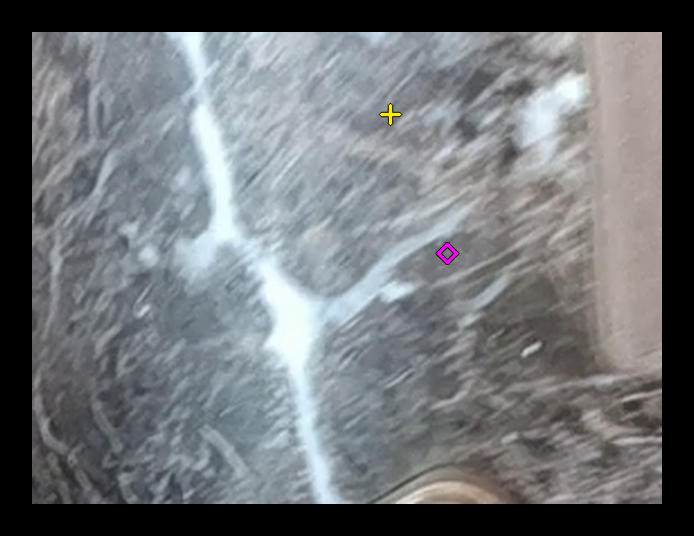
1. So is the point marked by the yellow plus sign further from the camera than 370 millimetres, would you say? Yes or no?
no
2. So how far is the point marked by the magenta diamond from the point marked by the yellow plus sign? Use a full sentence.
The Euclidean distance from the point marked by the magenta diamond to the point marked by the yellow plus sign measures 31 millimetres.
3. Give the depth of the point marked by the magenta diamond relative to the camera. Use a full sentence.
Measured from the camera, the point marked by the magenta diamond is 156 millimetres away.
